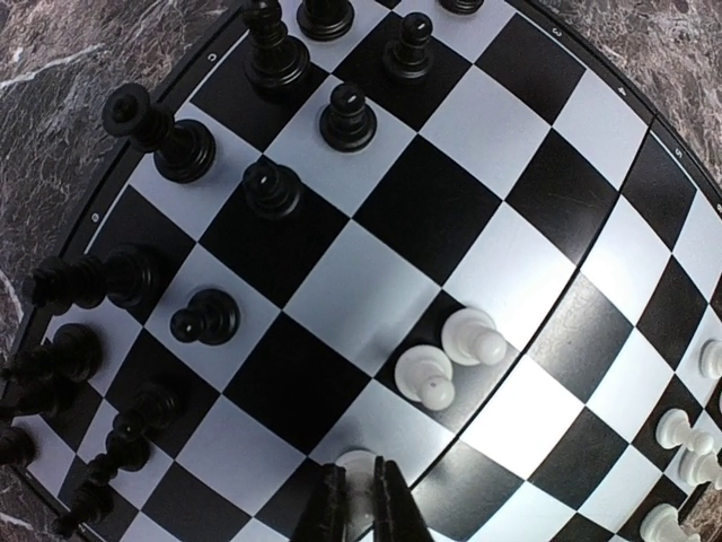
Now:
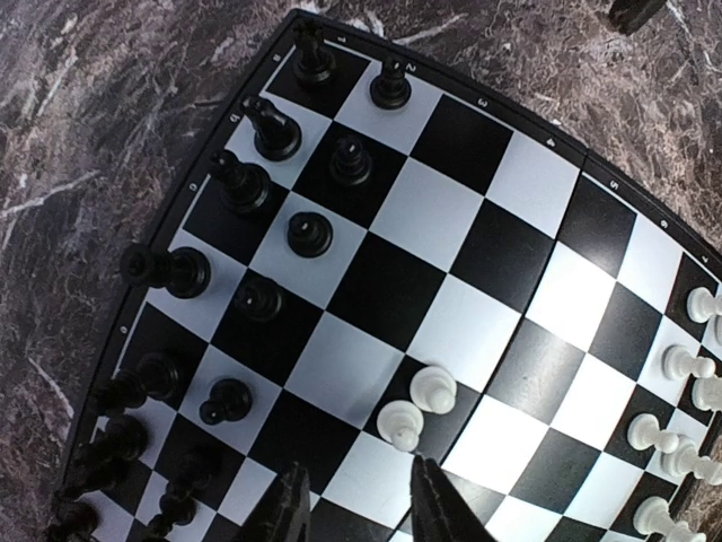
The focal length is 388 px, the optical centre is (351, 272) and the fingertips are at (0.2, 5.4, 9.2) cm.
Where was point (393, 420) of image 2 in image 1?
[419, 368]
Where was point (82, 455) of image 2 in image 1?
[15, 365]
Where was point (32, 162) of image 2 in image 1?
[31, 35]
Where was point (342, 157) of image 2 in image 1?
[406, 35]
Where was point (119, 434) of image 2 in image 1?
[67, 346]
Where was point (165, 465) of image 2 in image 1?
[118, 393]
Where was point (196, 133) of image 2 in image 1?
[224, 12]
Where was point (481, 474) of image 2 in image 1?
[502, 452]
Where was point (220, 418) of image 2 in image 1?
[196, 336]
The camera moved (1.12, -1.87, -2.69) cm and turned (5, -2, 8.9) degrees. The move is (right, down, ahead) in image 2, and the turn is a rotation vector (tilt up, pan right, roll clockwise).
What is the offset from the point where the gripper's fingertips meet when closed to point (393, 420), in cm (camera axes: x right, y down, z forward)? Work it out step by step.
In image 1: (419, 368)
Lens distortion: small
Corrected for the turn = (419, 368) rotated by (-5, 2, -8.9) degrees = (452, 392)
Disparity in x = 452 - 393 = 59 px
Pixels from centre = 452 - 351 = 101 px
Depth = (focal length * move right - pixels from centre * move ahead) / disparity = (388 * 1.12 - 101 * (-2.69)) / 59 = (434.56 - (-271.69)) / 59 = 706.25 / 59 = 12.0 cm
Right of the camera: about 1.4 cm
Down from the camera: about 4.8 cm
From the fingertips = (right, down, depth) - fingertips = (1.4, 4.8, 12.0) - (0.2, 5.4, 9.2) = (1.2, -0.6, 2.8) cm
If I closed now, would that point be between the fingertips? no
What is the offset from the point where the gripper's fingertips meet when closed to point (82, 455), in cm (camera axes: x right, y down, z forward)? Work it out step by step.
In image 1: (15, 365)
Lens distortion: too large to triangulate
Depth by eye: about 10.1 cm
Right of the camera: about -9.3 cm
Down from the camera: about 6.3 cm
From the fingertips = (right, down, depth) - fingertips = (-9.3, 6.3, 10.1) - (0.2, 5.4, 9.2) = (-9.5, 0.9, 0.9) cm
If I closed now, would that point be between the fingertips? no
